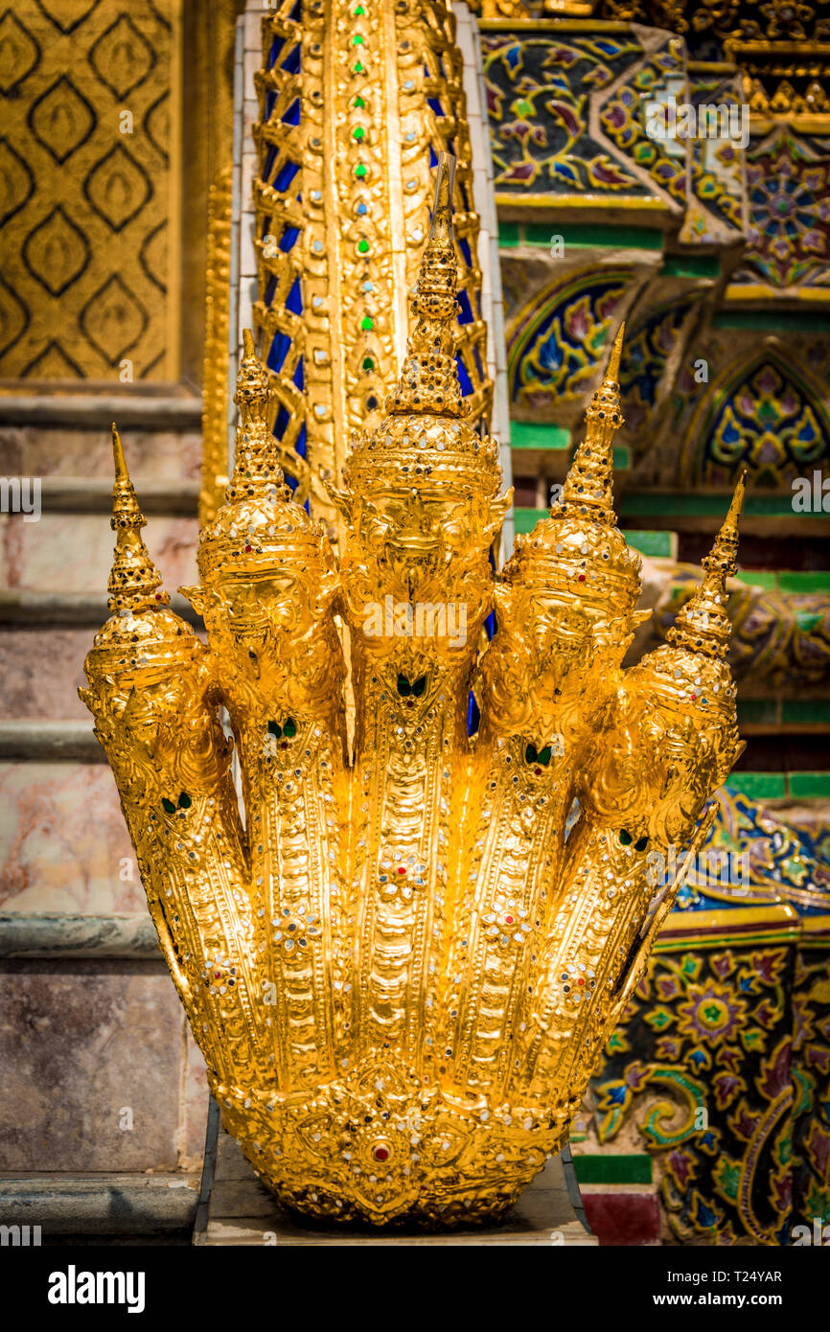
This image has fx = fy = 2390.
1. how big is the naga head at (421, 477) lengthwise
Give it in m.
Around 0.520 m.
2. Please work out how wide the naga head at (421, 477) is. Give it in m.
Around 0.159 m.
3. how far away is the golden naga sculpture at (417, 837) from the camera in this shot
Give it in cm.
Around 252.5 cm.
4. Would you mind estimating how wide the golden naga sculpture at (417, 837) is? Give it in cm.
Around 61.8 cm.
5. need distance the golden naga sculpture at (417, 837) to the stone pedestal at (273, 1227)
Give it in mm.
Around 448 mm.
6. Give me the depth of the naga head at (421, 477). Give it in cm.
Around 244.7 cm.
